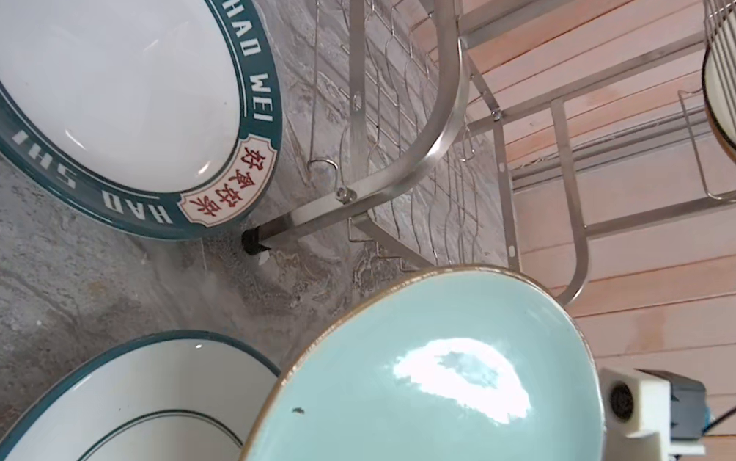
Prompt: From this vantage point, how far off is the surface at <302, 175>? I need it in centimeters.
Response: 37.2 centimetres.

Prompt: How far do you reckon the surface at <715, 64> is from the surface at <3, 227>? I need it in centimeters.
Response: Estimated: 49.0 centimetres.

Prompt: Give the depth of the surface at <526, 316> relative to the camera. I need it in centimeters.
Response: 20.0 centimetres, roughly.

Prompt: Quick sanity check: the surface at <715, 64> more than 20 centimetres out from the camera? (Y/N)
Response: Y

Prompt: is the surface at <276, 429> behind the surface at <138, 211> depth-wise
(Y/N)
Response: N

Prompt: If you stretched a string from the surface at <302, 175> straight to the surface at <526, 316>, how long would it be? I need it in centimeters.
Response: Somewhere around 21.8 centimetres.

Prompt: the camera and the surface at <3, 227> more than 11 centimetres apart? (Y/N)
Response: Y

